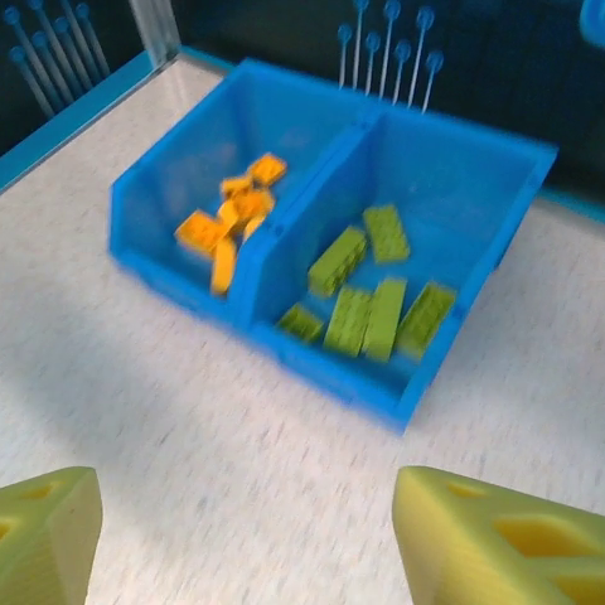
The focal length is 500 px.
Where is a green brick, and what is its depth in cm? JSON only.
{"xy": [353, 305], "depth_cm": 44.5}
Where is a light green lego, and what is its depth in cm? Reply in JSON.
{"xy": [383, 226], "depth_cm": 48.9}
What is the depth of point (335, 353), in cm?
43.6
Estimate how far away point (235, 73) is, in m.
0.495
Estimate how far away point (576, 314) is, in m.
0.428
